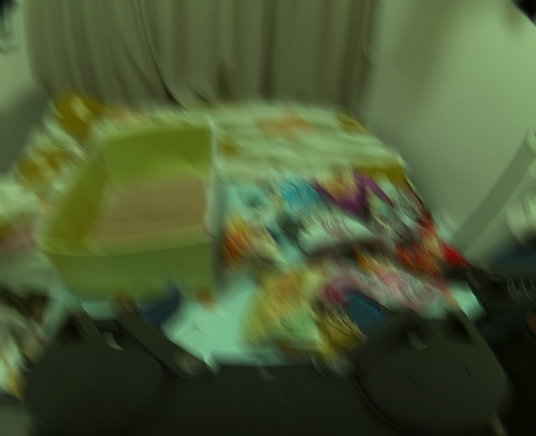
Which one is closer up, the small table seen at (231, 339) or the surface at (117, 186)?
The small table seen at (231, 339)

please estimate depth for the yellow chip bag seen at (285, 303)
28.4cm

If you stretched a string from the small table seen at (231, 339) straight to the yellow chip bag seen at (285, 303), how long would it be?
9.1cm

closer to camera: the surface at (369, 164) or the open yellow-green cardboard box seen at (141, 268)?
The open yellow-green cardboard box seen at (141, 268)

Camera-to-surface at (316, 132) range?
108.1cm

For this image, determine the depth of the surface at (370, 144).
105.6cm

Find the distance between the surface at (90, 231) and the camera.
37.4cm

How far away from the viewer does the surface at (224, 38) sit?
103.1cm

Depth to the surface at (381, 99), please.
121.3cm

